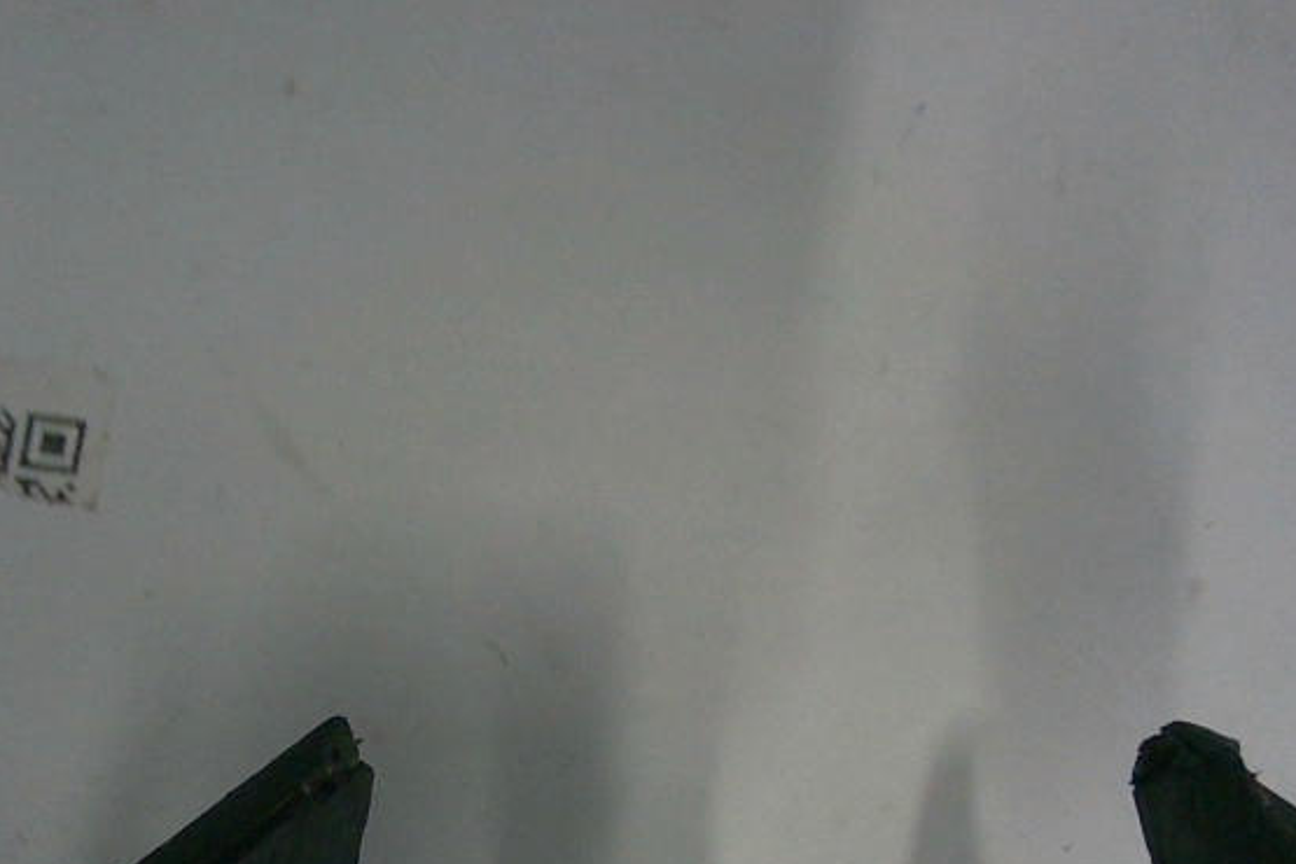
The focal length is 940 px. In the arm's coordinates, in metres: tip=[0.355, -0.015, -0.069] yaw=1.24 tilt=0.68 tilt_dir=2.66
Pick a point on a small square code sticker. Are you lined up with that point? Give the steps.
Small square code sticker: at (47, 447)
Going straight down, the gripper lands at: (707, 731)
Offset right in the picture: about -0.091 m
Offset up in the picture: about 0.036 m
Picture right, in the arm's axes = (cos(yaw), sin(yaw)) = (cos(1.24), sin(1.24)) = (0.325, 0.946)
Picture up, in the arm's axes = (-sin(yaw), cos(yaw)) = (-0.946, 0.325)
Move = offset right * picture right + offset up * picture up = -0.091 * (0.325, 0.946) + 0.036 * (-0.946, 0.325) = (-0.064, -0.074) m
Target = tip + move = (0.355, -0.015) + (-0.064, -0.074) = (0.291, -0.089) m
Length of the move = sqrt((-0.064)^2 + (-0.074)^2) = 0.098 m
Lined up (within 0.02 m)? 0.098 >= 0.02, so no
